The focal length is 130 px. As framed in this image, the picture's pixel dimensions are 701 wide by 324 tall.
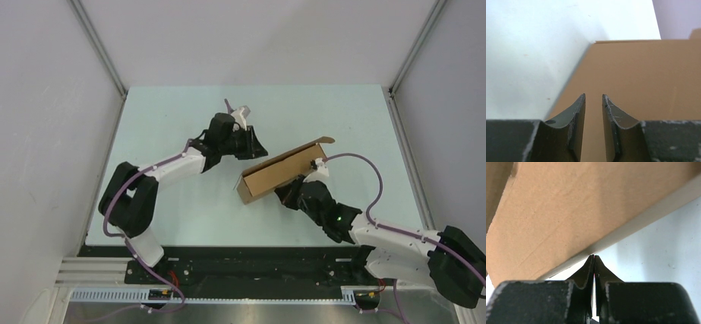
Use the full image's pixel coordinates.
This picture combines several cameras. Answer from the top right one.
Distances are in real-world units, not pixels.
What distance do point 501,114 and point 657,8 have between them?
0.672 metres

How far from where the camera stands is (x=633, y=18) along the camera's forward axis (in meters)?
0.423

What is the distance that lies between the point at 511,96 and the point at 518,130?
0.683 ft

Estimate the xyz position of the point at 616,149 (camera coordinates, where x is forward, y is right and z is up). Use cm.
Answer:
(6.3, 1.0, -3.2)

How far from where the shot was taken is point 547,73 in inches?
9.59

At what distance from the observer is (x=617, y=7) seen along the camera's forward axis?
374mm

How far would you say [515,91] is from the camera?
0.210 metres

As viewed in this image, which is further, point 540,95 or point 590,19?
point 590,19

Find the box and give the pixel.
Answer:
(640,81)

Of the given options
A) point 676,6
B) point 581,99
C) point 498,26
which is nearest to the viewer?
point 581,99

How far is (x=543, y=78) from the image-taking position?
0.785 feet

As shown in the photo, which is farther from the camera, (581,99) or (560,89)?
(560,89)

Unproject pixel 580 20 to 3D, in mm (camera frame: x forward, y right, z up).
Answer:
(292, -32, 139)

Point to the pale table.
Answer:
(533,50)

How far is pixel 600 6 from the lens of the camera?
12.99 inches

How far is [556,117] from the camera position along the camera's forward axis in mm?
84

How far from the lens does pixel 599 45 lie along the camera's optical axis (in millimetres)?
294

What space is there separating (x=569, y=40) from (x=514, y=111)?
16.7 centimetres

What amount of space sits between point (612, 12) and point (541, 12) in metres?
0.200
